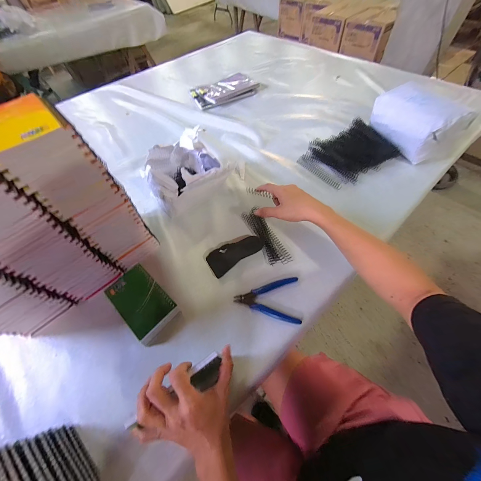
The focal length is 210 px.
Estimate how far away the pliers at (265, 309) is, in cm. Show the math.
Edge pixels: (234, 297), (301, 322)
Physical size across the view ≈ 13.6 cm
Size in the image = √((301 - 234)² + (322 - 297)²) = 72 px
Distance = focal length × physical size / size in the image = 210 × 13.6 / 72 = 39.7 cm
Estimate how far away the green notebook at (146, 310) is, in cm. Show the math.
Edge pixels: (119, 277), (163, 328)
Physical size across the view ≈ 12.7 cm
Size in the image = √((163 - 119)² + (328 - 277)²) = 67 px
Distance = focal length × physical size / size in the image = 210 × 12.7 / 67 = 39.8 cm
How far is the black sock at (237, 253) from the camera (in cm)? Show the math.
Edge pixels: (211, 269), (258, 237)
Physical size across the view ≈ 12.5 cm
Size in the image = √((258 - 211)² + (269 - 237)²) = 57 px
Distance = focal length × physical size / size in the image = 210 × 12.5 / 57 = 46.1 cm
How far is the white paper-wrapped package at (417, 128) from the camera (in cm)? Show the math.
Edge pixels: (380, 94), (450, 150)
Physical size across the view ≈ 22.5 cm
Size in the image = √((450 - 380)² + (150 - 94)²) = 90 px
Distance = focal length × physical size / size in the image = 210 × 22.5 / 90 = 52.5 cm
